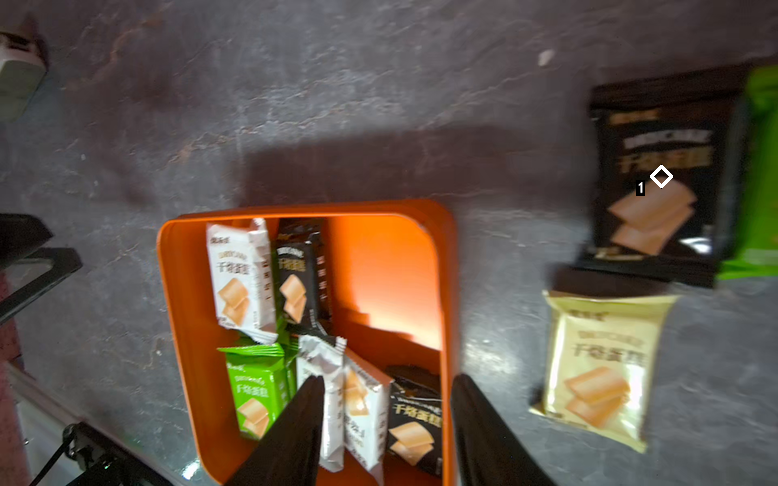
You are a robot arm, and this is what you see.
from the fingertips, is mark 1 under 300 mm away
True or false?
true
